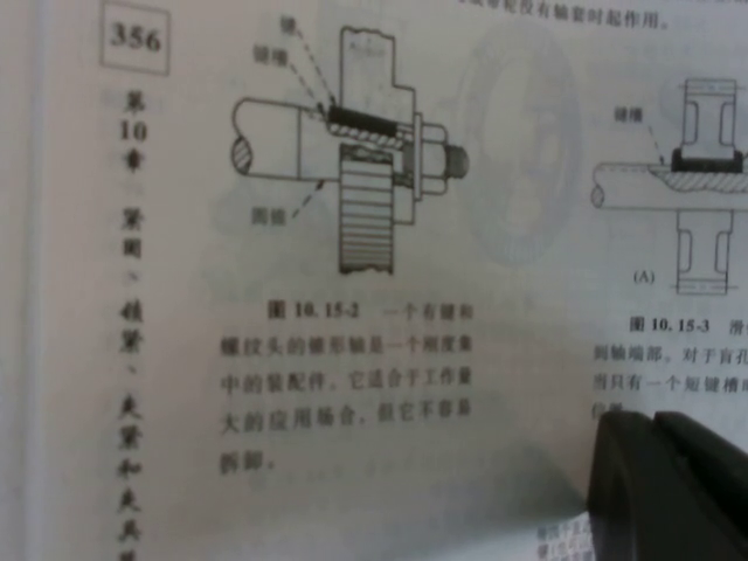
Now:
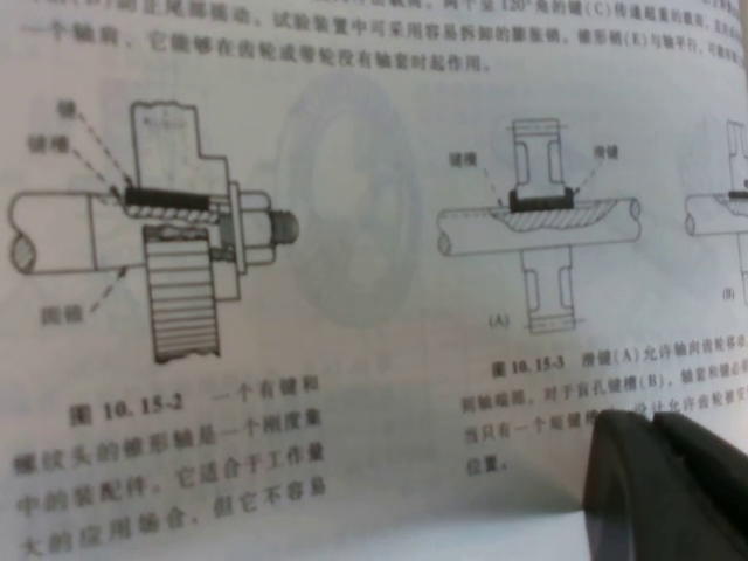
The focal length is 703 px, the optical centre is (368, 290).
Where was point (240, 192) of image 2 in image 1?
[423, 123]
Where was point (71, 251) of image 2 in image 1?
[281, 159]
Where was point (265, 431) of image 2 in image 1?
[424, 350]
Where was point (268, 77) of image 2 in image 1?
[459, 16]
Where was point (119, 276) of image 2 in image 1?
[317, 188]
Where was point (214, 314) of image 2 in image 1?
[391, 235]
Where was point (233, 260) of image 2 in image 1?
[411, 186]
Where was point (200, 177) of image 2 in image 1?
[391, 104]
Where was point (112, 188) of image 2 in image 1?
[319, 105]
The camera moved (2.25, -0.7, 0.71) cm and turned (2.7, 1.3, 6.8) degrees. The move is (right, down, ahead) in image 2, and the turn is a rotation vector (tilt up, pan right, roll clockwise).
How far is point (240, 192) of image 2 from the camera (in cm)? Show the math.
Match in image 1: (423, 123)
Lens distortion: small
Corrected for the turn = (423, 123) rotated by (-2.7, -1.3, -6.8) degrees = (389, 153)
Shift in x = 389 - 240 = 149 px
Pixels from centre = 389 - 368 = 21 px
Depth = (focal length × move right - pixels from centre × move ahead) / shift = (703 × 2.25 - 21 × 0.71) / 149 = (1581.75 - 14.91) / 149 = 1566.84 / 149 = 10.5 cm
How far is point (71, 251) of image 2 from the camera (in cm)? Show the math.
Match in image 1: (281, 159)
Lens distortion: small
Corrected for the turn = (281, 159) rotated by (-2.7, -1.3, -6.8) degrees = (253, 205)
Shift in x = 253 - 71 = 182 px
Pixels from centre = 253 - 368 = -115 px
Depth = (focal length × move right - pixels from centre × move ahead) / shift = (703 × 2.25 - (-115) × 0.71) / 182 = (1581.75 - (-81.65)) / 182 = 1663.4 / 182 = 9.1 cm
